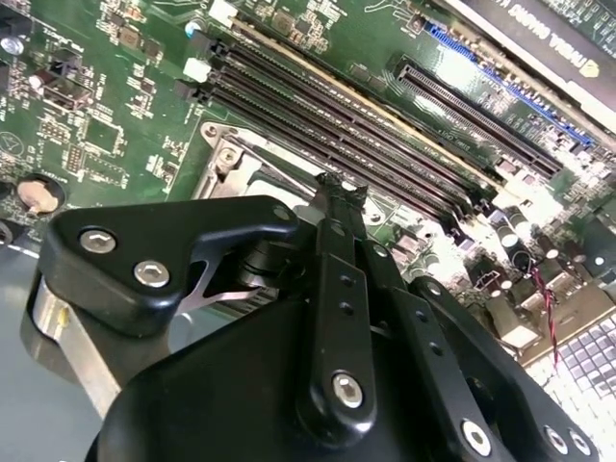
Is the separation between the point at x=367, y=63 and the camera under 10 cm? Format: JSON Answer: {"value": false}
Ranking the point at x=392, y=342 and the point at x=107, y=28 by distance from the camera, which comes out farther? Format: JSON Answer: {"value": "point at x=107, y=28"}
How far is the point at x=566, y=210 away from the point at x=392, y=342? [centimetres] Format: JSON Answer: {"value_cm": 16}
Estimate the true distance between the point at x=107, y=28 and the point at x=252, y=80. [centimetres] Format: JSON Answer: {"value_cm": 6}
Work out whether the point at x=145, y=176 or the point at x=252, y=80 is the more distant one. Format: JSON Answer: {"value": "point at x=145, y=176"}
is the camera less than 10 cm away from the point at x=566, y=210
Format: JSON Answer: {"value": false}
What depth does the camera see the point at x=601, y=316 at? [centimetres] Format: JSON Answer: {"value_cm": 19}
